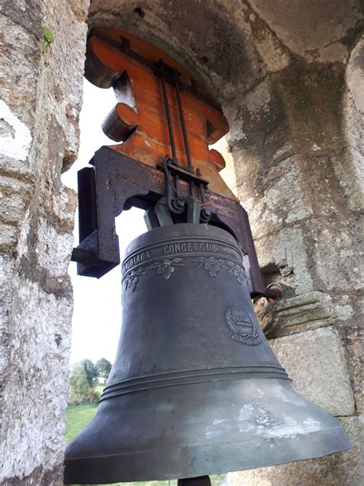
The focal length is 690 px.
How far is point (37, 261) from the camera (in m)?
1.452
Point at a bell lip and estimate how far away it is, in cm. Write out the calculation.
Pixel: (204, 457)
Edges: (64, 478), (352, 444)
Span in pixels = sqrt((352 - 64)**2 + (478 - 444)**2) = 290 px
Actual span ~ 63.1 cm
Depth = focal length * actual span / span in pixels = 690 * 63.1 / 290 = 150.1 cm
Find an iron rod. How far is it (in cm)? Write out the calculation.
Pixel: (168, 114)
Edges: (160, 61), (176, 164)
Span in pixels = sqrt((176 - 160)**2 + (164 - 61)**2) = 104 px
Actual span ~ 37.3 cm
Depth = focal length * actual span / span in pixels = 690 * 37.3 / 104 = 247.5 cm
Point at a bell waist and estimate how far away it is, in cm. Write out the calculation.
Pixel: (190, 379)
Edges: (104, 388), (284, 370)
Span in pixels = sqrt((284 - 104)**2 + (388 - 370)**2) = 181 px
Actual span ~ 44.4 cm
Depth = focal length * actual span / span in pixels = 690 * 44.4 / 181 = 169.3 cm
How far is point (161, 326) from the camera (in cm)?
179.8
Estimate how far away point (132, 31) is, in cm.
255.4
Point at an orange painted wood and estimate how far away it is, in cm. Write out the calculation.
Pixel: (152, 111)
Edges: (89, 38), (235, 198)
Span in pixels = sqrt((235 - 89)**2 + (198 - 38)**2) = 217 px
Actual span ~ 76.0 cm
Depth = focal length * actual span / span in pixels = 690 * 76.0 / 217 = 241.7 cm
